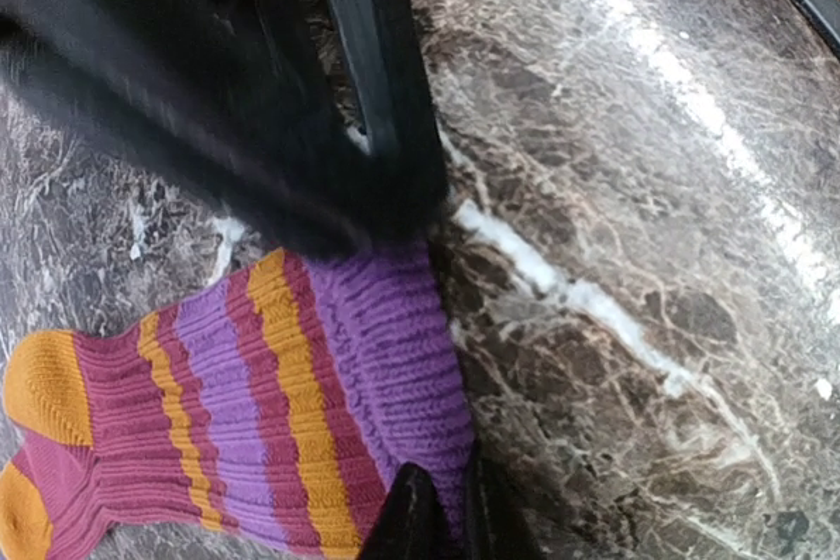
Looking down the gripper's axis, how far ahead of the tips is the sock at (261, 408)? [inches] About 0.6 inches
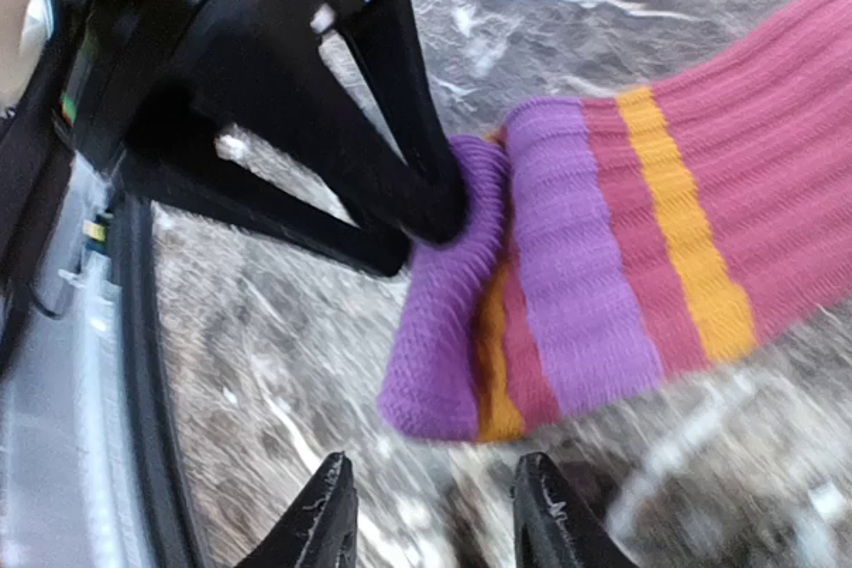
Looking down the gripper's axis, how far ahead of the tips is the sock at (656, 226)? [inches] About 0.9 inches
